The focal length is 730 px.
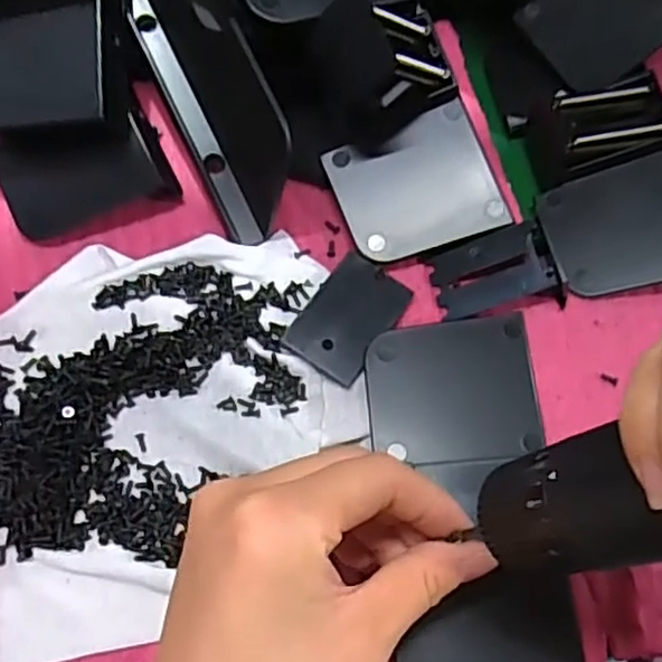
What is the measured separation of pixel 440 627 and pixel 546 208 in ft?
0.659

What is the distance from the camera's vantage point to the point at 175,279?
0.340 meters

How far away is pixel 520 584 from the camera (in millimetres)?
268

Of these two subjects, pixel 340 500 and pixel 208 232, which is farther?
pixel 208 232

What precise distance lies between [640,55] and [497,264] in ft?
0.406

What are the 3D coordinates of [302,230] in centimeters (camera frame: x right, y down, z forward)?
(-1.3, -4.7, 35.2)

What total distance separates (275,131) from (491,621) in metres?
0.244

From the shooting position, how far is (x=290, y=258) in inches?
13.58

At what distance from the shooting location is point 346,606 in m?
0.205

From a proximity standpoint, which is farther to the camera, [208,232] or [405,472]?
[208,232]

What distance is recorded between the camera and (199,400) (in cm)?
32.0

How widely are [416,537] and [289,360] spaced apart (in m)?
0.110

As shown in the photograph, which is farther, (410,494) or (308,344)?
(308,344)

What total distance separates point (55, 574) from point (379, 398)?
5.84 inches

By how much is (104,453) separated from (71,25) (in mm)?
193

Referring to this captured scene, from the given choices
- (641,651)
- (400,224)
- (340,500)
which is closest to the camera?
(340,500)

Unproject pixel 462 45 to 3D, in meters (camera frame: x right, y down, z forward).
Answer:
(0.070, -0.150, 0.393)

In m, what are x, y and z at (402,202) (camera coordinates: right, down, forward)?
(0.033, -0.059, 0.341)

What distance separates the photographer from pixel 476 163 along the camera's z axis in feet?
1.102

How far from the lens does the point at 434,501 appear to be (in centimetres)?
22.6

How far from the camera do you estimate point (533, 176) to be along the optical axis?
36.8 cm

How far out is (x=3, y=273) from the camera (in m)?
0.352

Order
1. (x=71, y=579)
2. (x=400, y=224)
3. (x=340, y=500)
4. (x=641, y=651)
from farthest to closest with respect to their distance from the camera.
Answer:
(x=400, y=224), (x=71, y=579), (x=641, y=651), (x=340, y=500)
